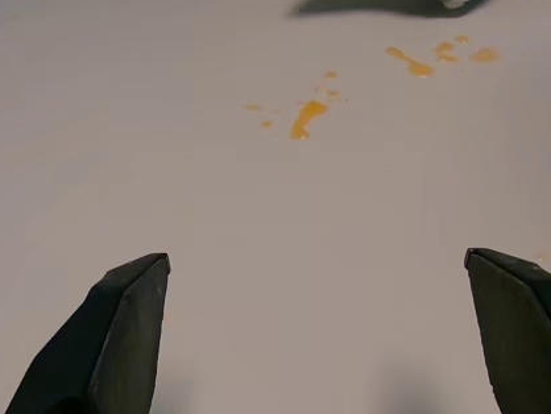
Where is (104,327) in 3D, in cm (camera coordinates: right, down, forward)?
(-2.8, 2.0, 8.4)

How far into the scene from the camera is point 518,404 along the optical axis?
0.314 feet

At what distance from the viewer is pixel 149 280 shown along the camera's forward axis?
0.350 ft

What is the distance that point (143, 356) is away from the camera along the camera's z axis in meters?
0.10

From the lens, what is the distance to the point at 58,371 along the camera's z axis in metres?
0.08

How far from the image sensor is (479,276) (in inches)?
4.72

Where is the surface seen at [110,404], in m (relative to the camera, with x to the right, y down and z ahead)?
(-0.026, 0.031, 0.079)

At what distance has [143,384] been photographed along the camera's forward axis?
96 mm

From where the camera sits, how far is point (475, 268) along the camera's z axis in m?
0.12

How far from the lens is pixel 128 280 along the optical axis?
0.323ft

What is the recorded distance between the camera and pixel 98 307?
0.294 ft

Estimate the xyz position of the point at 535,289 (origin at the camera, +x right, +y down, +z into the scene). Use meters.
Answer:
(0.049, 0.016, 0.097)
